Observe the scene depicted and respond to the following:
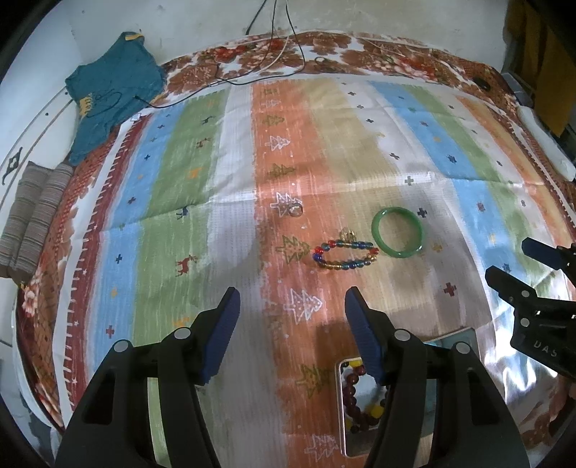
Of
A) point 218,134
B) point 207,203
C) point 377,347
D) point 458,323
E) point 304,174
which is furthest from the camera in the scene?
point 218,134

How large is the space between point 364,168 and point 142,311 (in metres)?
0.37

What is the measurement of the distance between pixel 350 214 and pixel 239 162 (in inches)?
7.52

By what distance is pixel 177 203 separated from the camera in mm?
300

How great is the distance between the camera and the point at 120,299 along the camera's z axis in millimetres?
234

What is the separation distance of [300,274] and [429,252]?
0.565 ft

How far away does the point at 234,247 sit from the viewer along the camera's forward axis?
0.26 meters

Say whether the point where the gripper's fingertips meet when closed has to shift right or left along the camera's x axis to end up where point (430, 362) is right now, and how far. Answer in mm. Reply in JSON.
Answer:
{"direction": "right", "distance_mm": 54}

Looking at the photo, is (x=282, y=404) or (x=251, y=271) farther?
(x=251, y=271)

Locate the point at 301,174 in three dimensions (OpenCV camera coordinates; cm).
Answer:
(1.3, -9.3, 31.6)

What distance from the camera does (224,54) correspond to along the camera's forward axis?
22.55 inches

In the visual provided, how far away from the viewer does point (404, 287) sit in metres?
0.23

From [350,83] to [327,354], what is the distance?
0.59m

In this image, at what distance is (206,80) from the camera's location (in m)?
0.52

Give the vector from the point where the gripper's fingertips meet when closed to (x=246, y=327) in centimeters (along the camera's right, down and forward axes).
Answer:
(-4.7, 5.8, 8.3)

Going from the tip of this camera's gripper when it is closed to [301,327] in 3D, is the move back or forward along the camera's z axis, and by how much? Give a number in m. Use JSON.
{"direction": "forward", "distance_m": 0.086}

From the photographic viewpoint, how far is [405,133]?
36.0cm

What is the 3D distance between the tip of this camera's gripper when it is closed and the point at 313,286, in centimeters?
11.3

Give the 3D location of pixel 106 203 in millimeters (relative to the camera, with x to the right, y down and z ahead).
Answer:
(-369, -67, 322)

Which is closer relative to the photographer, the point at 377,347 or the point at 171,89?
the point at 377,347

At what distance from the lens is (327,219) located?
282 millimetres

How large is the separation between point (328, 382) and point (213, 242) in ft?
0.69

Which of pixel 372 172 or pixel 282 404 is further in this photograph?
pixel 372 172

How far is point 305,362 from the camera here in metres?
0.20

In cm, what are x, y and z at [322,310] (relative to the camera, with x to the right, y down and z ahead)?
(3.3, 7.8, 22.7)

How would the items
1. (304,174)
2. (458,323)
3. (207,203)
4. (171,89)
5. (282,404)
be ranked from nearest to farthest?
1. (282,404)
2. (458,323)
3. (207,203)
4. (304,174)
5. (171,89)

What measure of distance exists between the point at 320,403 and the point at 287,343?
2.93 inches
